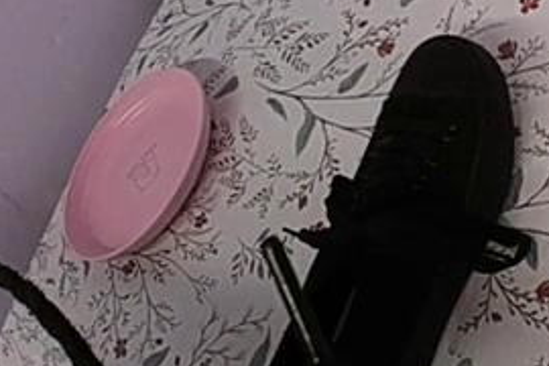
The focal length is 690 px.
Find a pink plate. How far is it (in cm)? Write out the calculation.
Location: (133, 167)
Edge pixels: (83, 260), (194, 75)
Apparent span = sqrt((194 - 83)^2 + (260 - 75)^2) = 216 px
Actual span ≈ 19.6 cm
Distance = focal length * actual span / apparent span = 690 * 19.6 / 216 = 62.6 cm
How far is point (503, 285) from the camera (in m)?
0.363
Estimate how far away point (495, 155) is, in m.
0.383
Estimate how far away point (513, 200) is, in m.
0.387
